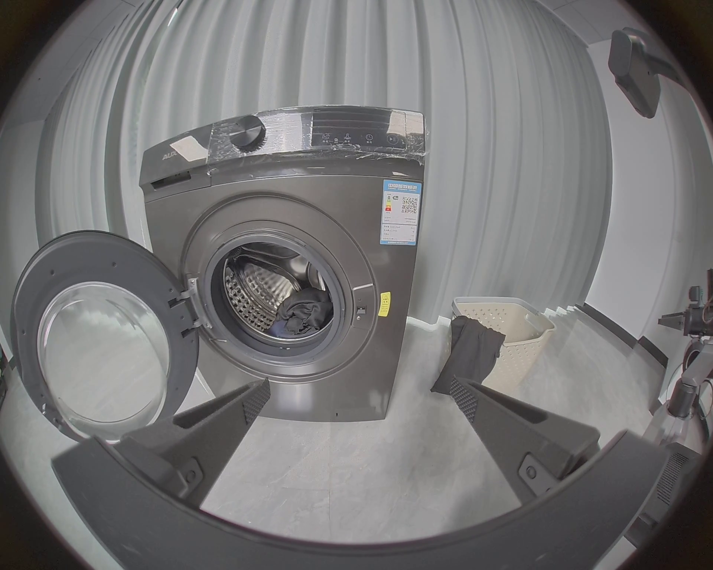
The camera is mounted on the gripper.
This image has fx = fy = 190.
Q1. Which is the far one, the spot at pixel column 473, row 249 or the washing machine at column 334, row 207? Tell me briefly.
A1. Probably the spot at pixel column 473, row 249.

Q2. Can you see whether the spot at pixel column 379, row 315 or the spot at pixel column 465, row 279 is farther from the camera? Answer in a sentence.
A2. It's the spot at pixel column 465, row 279.

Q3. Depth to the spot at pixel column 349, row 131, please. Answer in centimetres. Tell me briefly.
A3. 25.5 cm, roughly.

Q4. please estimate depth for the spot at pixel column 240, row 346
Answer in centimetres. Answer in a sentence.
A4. That's 42.9 cm.

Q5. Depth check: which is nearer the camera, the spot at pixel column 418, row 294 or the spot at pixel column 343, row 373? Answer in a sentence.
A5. The spot at pixel column 343, row 373 is closer.

